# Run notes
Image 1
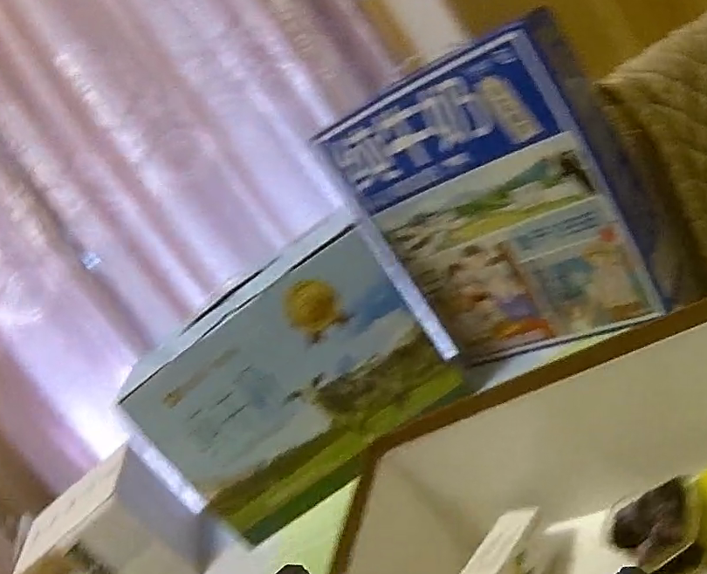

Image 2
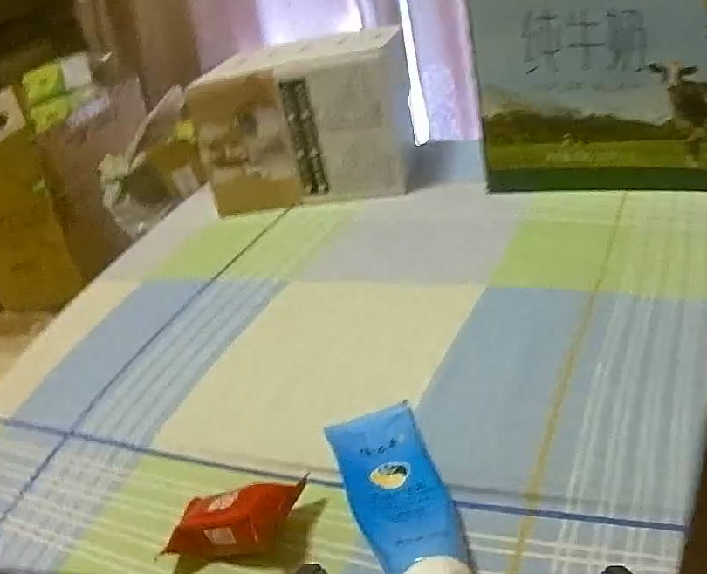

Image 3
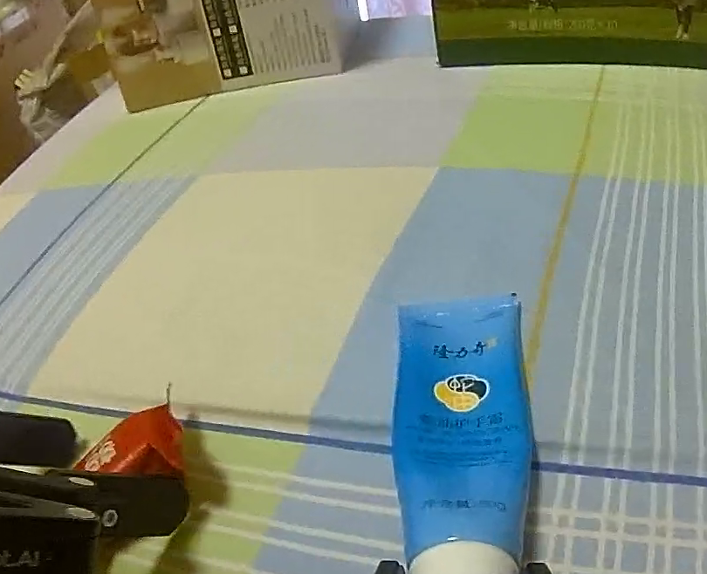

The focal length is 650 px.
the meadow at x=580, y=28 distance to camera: 41.0 centimeters
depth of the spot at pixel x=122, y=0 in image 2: 168.9 centimeters
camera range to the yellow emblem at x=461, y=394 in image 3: 17.8 centimeters
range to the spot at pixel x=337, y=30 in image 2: 152.8 centimeters
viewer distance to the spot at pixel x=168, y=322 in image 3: 28.5 centimeters
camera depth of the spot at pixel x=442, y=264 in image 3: 27.5 centimeters
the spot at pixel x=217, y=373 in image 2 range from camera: 40.3 centimeters
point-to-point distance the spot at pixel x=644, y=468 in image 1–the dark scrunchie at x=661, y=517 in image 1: 6.2 centimeters
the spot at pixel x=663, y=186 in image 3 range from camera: 29.5 centimeters
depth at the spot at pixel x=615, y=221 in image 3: 27.8 centimeters
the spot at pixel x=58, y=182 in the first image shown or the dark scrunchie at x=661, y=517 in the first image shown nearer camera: the dark scrunchie at x=661, y=517 in the first image shown
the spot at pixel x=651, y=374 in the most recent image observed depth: 20.8 centimeters
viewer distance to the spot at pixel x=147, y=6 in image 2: 166.2 centimeters
